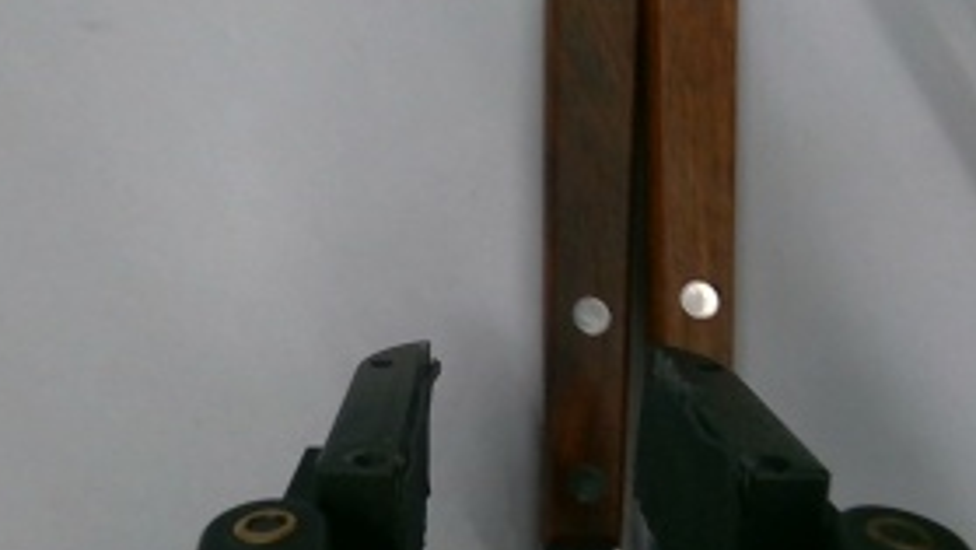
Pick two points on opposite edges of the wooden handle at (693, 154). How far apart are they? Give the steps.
True size ≈ 1.4 cm
Endpoints: (648, 154), (732, 154)
Size in pixels = 732 - 648 = 84 px
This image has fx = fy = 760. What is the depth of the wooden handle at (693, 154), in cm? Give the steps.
Distance from the camera = focal length × true size / size in pixels = 760 × 1.4 / 84 = 12.7 cm
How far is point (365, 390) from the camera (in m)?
0.087
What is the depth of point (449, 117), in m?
0.131
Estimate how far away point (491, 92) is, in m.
0.132
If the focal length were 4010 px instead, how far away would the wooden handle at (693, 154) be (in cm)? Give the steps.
Distance from the camera = focal length × true size / size in pixels = 4010 × 1.4 / 84 = 66.8 cm
